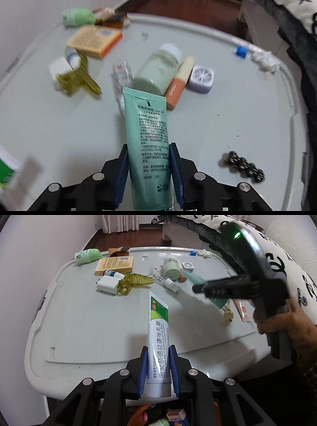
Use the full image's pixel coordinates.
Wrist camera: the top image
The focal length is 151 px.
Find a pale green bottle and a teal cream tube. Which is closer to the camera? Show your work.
Pale green bottle: pixel (158, 70), depth ≈ 16.7 cm
Teal cream tube: pixel (150, 148), depth ≈ 10.1 cm
Compare the depths: 10.1 < 16.7
Answer: teal cream tube
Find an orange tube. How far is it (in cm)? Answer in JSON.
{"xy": [179, 83], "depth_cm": 18.0}
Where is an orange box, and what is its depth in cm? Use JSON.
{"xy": [93, 40], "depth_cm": 23.5}
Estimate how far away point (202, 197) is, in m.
0.061
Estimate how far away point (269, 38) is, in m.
0.436
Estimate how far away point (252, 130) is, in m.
0.159
